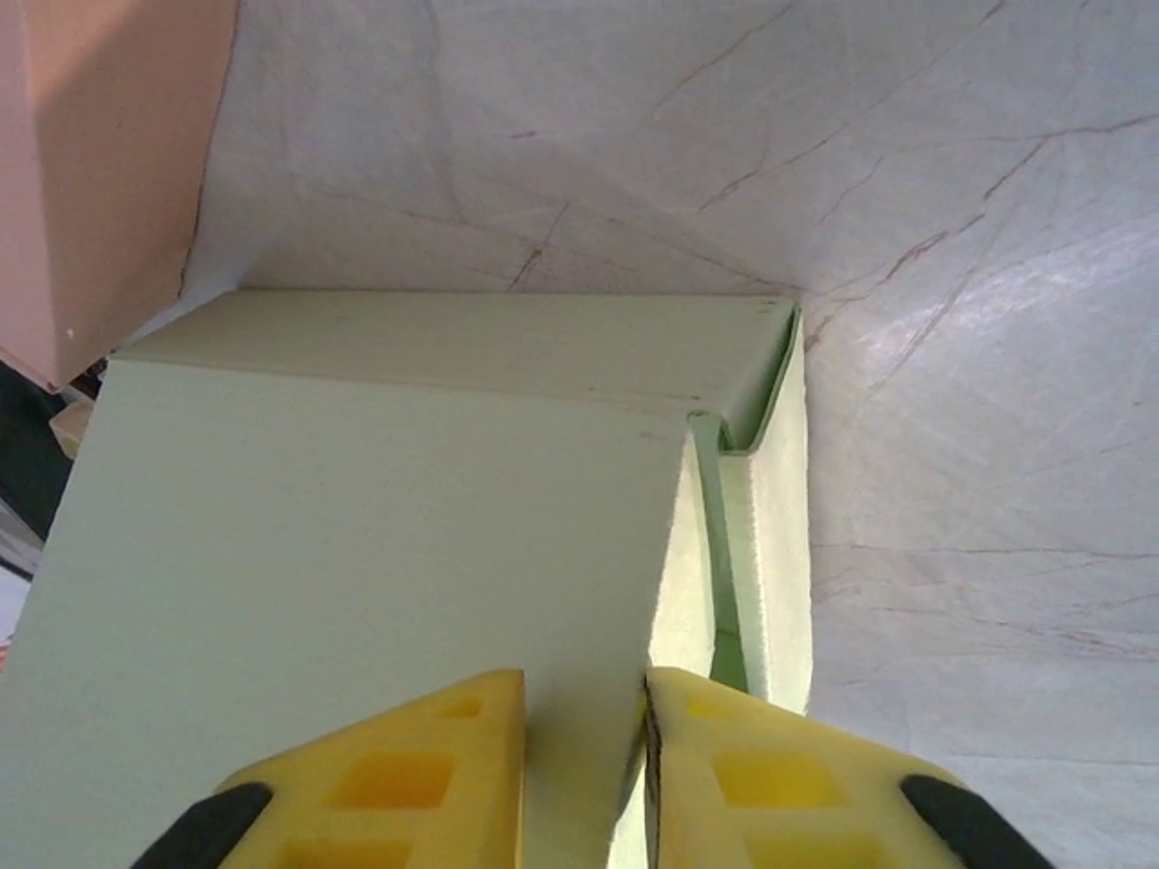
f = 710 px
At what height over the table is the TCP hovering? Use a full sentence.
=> The tool tip's height over the table is 0.072 m.
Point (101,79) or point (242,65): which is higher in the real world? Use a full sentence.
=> Of point (101,79) and point (242,65), point (101,79) is higher.
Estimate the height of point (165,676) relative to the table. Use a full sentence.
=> Measured up from the table, point (165,676) is at 0.087 m.
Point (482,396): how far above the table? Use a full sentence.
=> Relative to the table, the height of point (482,396) is 0.037 m.
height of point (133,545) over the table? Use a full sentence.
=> Measured up from the table, point (133,545) is at 0.070 m.
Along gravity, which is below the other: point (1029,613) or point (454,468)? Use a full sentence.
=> The one that's lower is point (1029,613).
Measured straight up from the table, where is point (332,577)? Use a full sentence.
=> Measured up from the table, point (332,577) is at 0.065 m.
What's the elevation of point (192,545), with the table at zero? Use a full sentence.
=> Relative to the table, the height of point (192,545) is 0.067 m.
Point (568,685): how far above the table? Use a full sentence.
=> Point (568,685) is 0.070 m above the table.
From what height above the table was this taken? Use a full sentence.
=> The camera is 0.103 m above the table.
